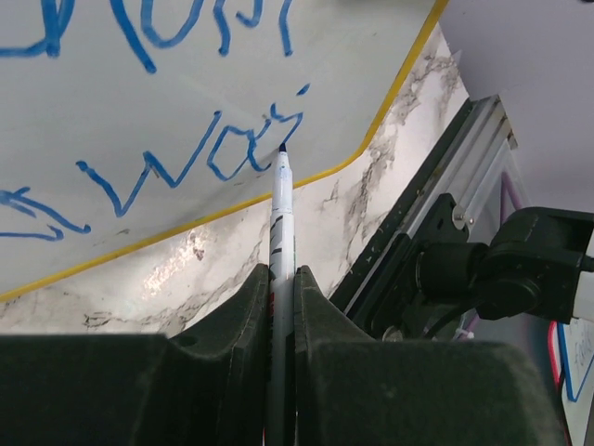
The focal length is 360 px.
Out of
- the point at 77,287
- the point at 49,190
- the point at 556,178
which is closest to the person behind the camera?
the point at 49,190

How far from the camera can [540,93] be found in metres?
0.487

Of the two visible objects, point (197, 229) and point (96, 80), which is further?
point (197, 229)

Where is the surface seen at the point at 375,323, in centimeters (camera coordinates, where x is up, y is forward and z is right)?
(-8.8, 33.1, 6.9)

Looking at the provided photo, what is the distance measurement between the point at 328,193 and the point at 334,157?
0.382ft

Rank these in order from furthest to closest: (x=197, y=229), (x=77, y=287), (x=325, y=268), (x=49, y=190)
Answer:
1. (x=325, y=268)
2. (x=197, y=229)
3. (x=77, y=287)
4. (x=49, y=190)

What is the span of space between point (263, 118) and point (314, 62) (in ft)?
0.089

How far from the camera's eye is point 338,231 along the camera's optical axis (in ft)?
1.042

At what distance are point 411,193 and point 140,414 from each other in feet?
1.280

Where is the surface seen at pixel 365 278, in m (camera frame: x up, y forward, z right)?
(-0.048, 0.345, 0.062)

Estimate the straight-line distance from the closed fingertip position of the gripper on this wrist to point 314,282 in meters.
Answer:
0.028

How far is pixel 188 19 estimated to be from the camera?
8.8 centimetres

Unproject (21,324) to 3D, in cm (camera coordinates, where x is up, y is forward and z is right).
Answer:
(-4.8, 17.7, -13.7)

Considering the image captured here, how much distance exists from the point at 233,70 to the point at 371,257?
268 millimetres

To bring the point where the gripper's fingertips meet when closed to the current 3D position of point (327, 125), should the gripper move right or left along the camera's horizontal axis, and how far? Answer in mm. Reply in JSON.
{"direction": "right", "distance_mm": 19}

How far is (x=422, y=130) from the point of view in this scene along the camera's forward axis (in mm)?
410

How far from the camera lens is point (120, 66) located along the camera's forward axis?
0.089m

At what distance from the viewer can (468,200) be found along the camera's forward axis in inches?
18.23

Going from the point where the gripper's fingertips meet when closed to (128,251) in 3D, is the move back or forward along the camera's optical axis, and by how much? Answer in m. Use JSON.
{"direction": "forward", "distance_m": 0.026}

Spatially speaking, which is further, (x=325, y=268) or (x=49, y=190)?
(x=325, y=268)

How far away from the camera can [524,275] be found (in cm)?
27.0

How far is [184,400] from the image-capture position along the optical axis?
0.047 m

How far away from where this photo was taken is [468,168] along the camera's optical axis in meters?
0.471

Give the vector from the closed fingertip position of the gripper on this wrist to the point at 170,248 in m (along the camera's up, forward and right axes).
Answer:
(0.006, 0.076, -0.074)

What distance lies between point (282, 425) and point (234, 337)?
0.123 ft

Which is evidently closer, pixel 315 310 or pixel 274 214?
pixel 315 310

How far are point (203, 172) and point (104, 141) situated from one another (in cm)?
4.5
